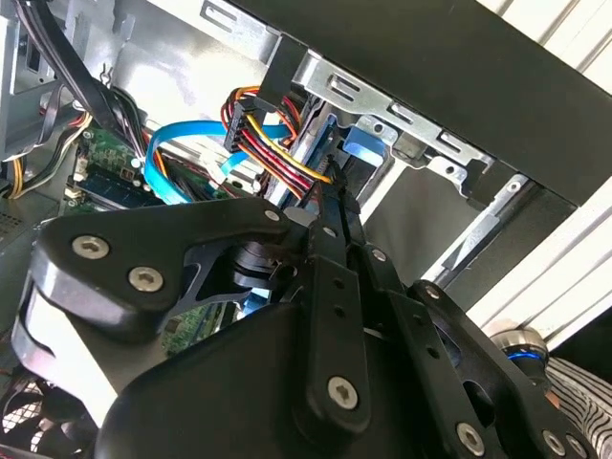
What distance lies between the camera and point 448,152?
0.14 meters

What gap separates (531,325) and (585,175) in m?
0.34

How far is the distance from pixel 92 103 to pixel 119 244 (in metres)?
0.15

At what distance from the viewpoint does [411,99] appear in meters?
0.13

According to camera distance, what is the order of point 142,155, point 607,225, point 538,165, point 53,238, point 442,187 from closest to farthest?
point 53,238
point 538,165
point 442,187
point 142,155
point 607,225

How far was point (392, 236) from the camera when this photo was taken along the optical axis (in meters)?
0.28

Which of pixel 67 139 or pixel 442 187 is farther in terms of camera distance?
pixel 67 139

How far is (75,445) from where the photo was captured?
1.043 ft

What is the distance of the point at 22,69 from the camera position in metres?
0.21

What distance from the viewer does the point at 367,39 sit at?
120 mm

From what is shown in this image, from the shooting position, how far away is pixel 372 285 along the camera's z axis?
0.11 m

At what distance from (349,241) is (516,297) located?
34.4 cm

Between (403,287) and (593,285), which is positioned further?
(593,285)

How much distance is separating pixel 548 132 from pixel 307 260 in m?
0.10

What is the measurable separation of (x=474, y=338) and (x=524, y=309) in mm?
361

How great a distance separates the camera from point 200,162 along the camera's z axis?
29.1 centimetres

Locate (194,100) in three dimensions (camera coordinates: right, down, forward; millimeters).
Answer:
(-89, -102, 306)

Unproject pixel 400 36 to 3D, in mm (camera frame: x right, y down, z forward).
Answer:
(30, -60, 119)

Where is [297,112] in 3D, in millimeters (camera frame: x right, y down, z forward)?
(-4, -64, 214)

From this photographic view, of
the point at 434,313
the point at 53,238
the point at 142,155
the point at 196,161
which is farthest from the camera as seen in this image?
the point at 196,161

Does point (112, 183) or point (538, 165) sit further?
point (112, 183)

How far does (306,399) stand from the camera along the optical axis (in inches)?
2.46
